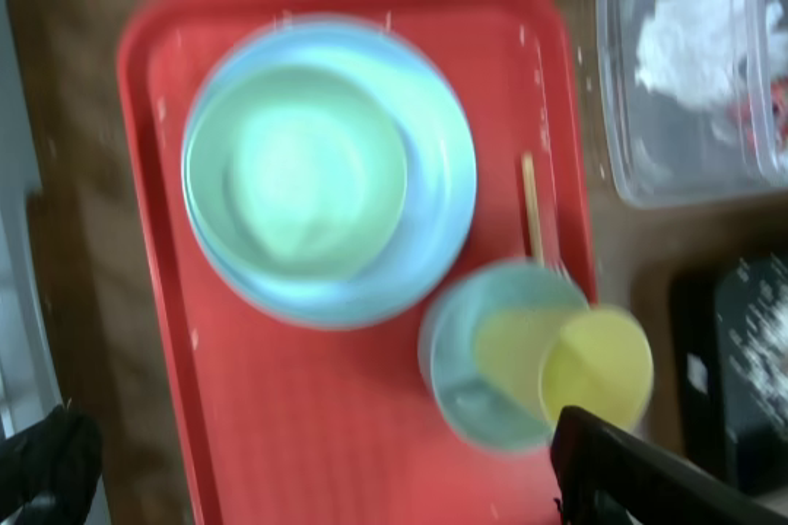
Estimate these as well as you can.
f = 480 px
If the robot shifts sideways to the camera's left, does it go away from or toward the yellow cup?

away from

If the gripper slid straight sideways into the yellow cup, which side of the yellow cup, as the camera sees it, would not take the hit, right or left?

right

